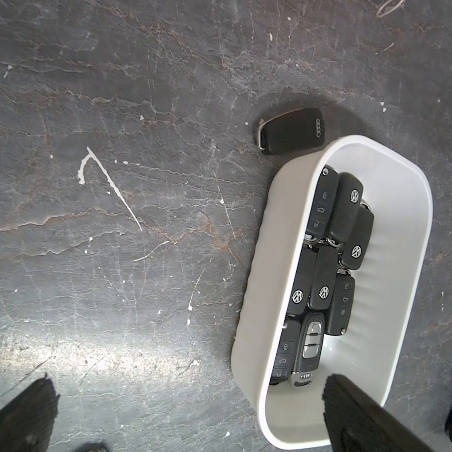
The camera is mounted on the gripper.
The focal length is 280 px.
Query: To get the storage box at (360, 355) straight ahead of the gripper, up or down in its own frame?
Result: In the end effector's frame, the vertical direction toward the storage box at (360, 355) is down.
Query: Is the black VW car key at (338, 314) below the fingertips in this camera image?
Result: No.
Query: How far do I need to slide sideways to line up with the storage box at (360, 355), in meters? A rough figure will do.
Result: 0.19 meters right.
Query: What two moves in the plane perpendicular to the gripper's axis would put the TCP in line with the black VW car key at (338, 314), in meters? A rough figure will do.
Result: The gripper should go 0.16 meters right and 0.12 meters down.
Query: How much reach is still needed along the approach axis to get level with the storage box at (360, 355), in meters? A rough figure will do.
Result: Roughly 0.15 meters.
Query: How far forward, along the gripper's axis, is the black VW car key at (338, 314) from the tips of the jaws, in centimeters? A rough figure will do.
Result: Estimated 17 centimeters.
